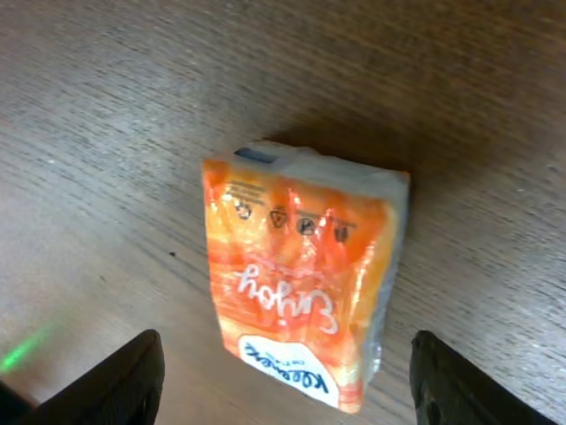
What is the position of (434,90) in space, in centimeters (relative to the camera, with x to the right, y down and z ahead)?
(3.5, -2.9, 8.9)

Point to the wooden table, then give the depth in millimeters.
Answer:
(521, 118), 84 millimeters

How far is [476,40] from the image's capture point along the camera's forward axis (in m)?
0.081

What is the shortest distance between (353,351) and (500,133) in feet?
0.207

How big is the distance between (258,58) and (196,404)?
0.196 meters

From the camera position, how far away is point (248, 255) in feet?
0.328

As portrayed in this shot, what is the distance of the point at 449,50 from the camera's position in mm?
84

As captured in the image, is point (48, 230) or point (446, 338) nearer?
point (446, 338)

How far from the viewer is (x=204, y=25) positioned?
10.7 cm

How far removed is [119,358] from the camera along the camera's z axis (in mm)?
77

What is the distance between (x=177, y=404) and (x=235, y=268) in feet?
0.559

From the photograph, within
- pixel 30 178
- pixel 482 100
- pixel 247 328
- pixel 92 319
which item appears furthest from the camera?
pixel 92 319

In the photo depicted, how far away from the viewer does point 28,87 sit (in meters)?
0.154

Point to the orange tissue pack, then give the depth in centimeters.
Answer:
(303, 278), 9.4 centimeters

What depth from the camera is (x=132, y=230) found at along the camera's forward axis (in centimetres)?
16.8

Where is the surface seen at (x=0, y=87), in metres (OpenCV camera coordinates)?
(-0.121, -0.053, 0.161)

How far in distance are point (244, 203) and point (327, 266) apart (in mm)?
25

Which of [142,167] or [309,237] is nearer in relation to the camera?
[309,237]

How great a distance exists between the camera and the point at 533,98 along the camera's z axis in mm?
81
